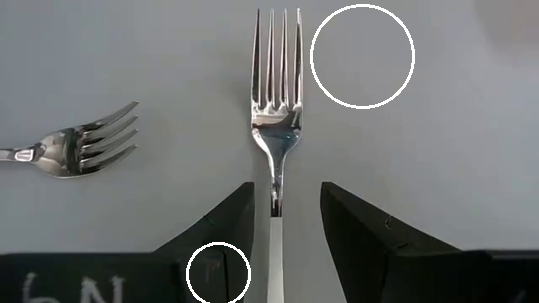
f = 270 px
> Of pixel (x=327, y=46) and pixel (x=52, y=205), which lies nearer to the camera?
Pixel (x=52, y=205).
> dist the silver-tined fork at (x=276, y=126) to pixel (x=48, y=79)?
11.6 cm.
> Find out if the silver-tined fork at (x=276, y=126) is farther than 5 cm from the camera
Yes.
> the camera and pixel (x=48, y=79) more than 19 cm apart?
No.
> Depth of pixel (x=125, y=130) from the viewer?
12.8 cm.
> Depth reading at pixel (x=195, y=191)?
12.1 cm.
